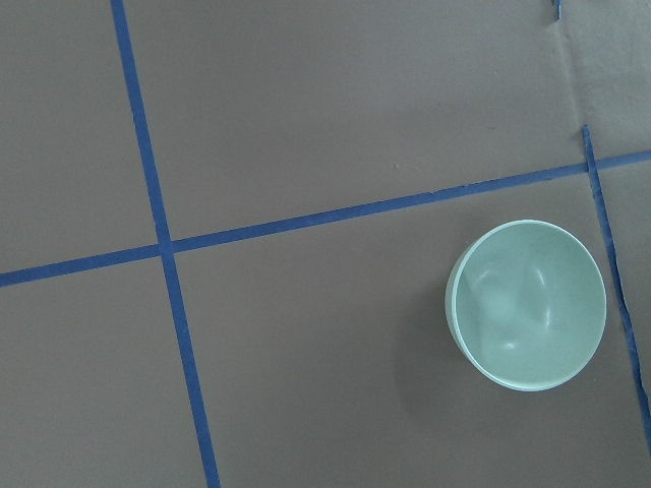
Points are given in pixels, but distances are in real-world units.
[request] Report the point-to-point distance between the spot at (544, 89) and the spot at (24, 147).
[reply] about 457 mm
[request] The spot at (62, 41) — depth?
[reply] about 379 mm
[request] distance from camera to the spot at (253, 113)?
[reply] about 401 mm
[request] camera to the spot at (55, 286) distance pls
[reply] about 367 mm
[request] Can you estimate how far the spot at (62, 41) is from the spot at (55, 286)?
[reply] about 196 mm
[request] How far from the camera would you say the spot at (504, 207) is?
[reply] about 436 mm
